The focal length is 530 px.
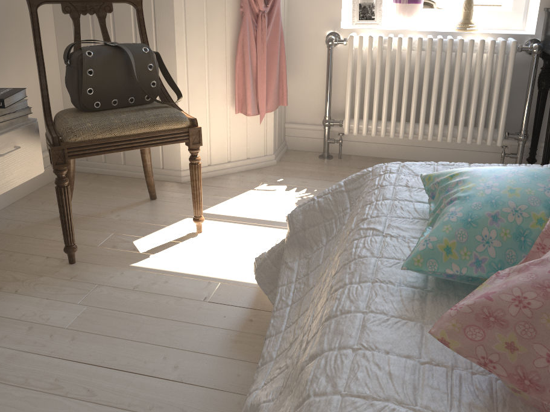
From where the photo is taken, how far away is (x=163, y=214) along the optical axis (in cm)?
223

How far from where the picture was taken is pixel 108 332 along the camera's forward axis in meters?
1.52

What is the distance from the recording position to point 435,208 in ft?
3.01

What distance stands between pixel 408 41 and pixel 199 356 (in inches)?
71.9

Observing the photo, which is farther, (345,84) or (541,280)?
(345,84)

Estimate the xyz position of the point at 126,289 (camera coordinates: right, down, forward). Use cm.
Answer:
(-47, 26, 171)

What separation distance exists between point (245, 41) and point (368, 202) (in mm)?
1504

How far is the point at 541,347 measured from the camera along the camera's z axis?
571 millimetres

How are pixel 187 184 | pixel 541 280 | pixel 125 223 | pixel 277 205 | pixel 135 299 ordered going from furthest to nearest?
pixel 187 184 > pixel 277 205 > pixel 125 223 > pixel 135 299 > pixel 541 280

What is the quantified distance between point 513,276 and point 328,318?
0.26 metres

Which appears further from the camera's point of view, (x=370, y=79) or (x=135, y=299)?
(x=370, y=79)

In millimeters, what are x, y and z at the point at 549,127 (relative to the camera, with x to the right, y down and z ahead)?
(1243, -354, 2388)

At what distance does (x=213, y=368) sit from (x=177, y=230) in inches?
31.7

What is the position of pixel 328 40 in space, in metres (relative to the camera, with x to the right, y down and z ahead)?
(0.27, -0.85, 2.66)

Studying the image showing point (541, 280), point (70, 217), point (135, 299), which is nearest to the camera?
point (541, 280)

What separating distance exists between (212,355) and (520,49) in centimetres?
203

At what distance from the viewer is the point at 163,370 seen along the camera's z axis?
4.54 ft

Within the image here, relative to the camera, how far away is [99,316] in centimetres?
158

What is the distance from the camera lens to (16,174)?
1.84 metres

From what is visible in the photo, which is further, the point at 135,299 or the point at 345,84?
the point at 345,84

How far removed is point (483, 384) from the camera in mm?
624

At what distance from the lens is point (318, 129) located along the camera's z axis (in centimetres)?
296

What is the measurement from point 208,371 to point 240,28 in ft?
5.20
